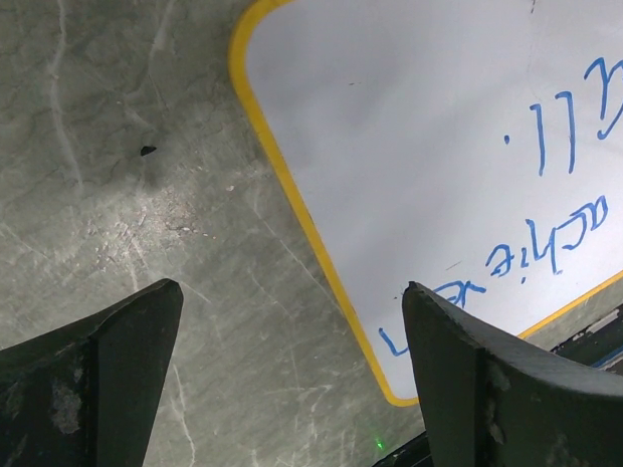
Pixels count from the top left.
Is it the case that the spot at pixel column 572, row 225 is closer to the camera than the spot at pixel column 8, row 256? Reply YES or NO. NO
Which has more distance from the camera: the spot at pixel column 603, row 225 or the spot at pixel column 400, row 247? the spot at pixel column 603, row 225
Guess how far the spot at pixel column 408, row 313 is from the lens. Measure in mm. 143 mm
